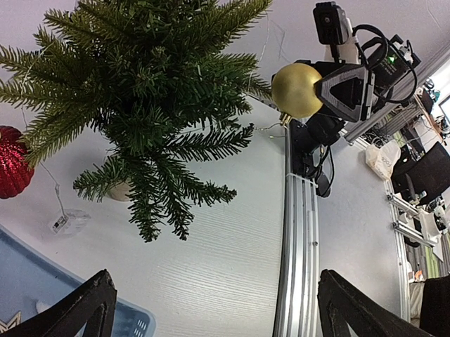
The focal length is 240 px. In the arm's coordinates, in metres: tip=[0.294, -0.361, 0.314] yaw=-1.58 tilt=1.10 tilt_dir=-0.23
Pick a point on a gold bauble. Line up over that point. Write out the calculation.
Gold bauble: at (294, 96)
Where the gripper would land: (142, 300)
Offset right in the picture ≈ 0.076 m
Offset up in the picture ≈ 0.162 m
Picture right, in the arm's axes = (cos(yaw), sin(yaw)) = (cos(-1.58), sin(-1.58)) = (-0.009, -1.000)
Picture up, in the arm's axes = (-sin(yaw), cos(yaw)) = (1.000, -0.009)
Move = offset right · picture right + offset up · picture up = 0.076 · (-0.009, -1.000) + 0.162 · (1.000, -0.009) = (0.161, -0.077) m
Goal = tip + move = (0.294, -0.361) + (0.161, -0.077) = (0.455, -0.438) m
Distance to move = √(0.161² + (-0.077)²) = 0.178 m
Lined up before moving (within 0.02 m)? 0.178 ≥ 0.02, so no
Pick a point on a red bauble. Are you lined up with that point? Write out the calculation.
Red bauble: at (16, 175)
Where the gripper would land: (142, 300)
Offset right in the picture ≈ -0.135 m
Offset up in the picture ≈ 0.059 m
Picture right, in the arm's axes = (cos(yaw), sin(yaw)) = (cos(-1.58), sin(-1.58)) = (-0.009, -1.000)
Picture up, in the arm's axes = (-sin(yaw), cos(yaw)) = (1.000, -0.009)
Move = offset right · picture right + offset up · picture up = -0.135 · (-0.009, -1.000) + 0.059 · (1.000, -0.009) = (0.060, 0.134) m
Goal = tip + move = (0.294, -0.361) + (0.060, 0.134) = (0.354, -0.227) m
Distance to move = √(0.060² + 0.134²) = 0.147 m
Lined up (within 0.02 m)? 0.147 ≥ 0.02, so no
